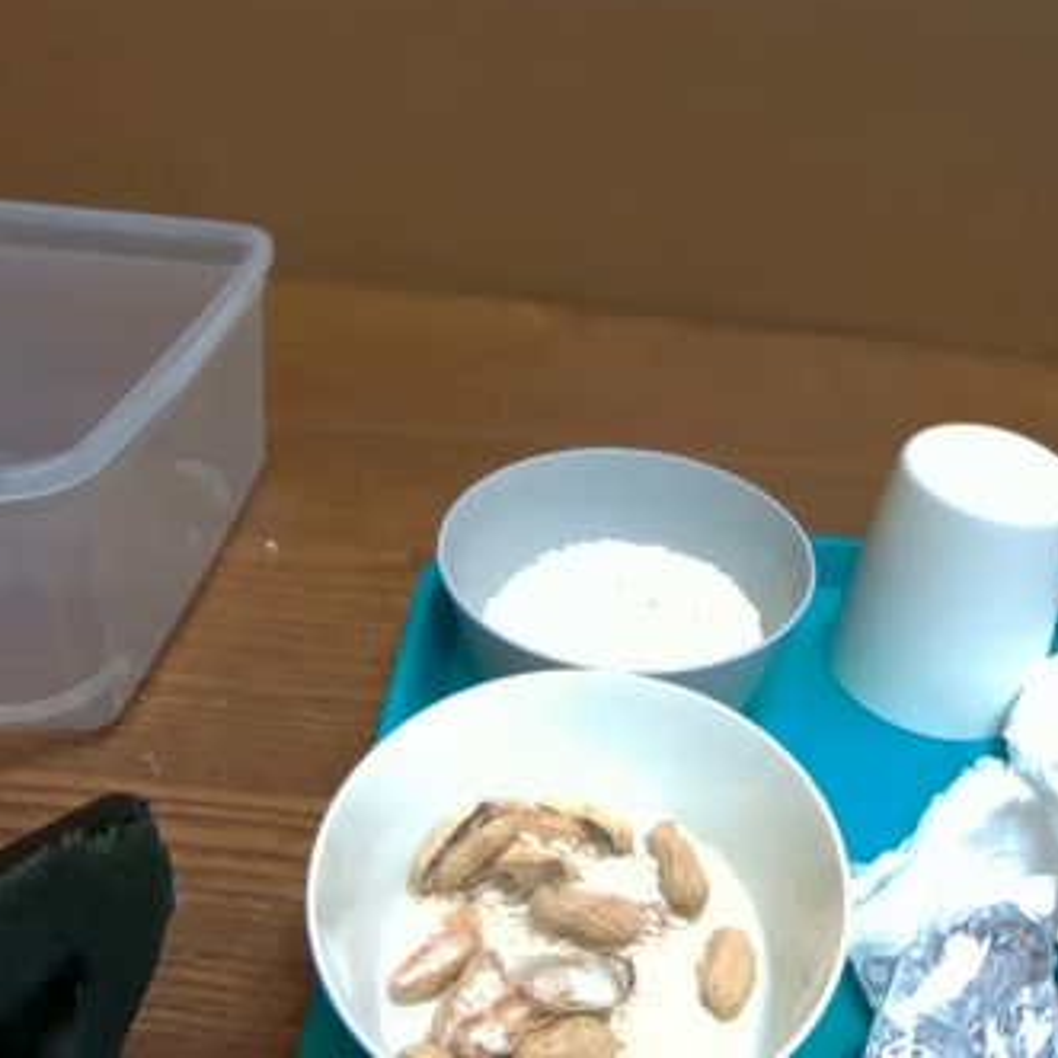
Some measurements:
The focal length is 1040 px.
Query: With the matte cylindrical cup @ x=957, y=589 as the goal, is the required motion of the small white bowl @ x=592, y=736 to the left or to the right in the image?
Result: right
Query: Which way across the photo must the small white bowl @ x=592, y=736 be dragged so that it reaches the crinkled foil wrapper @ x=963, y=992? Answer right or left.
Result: right
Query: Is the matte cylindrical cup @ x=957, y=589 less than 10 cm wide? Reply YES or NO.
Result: YES
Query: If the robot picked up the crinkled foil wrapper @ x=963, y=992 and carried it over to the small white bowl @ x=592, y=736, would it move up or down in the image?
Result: up
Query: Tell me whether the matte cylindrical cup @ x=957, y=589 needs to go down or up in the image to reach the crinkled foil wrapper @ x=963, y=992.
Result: down
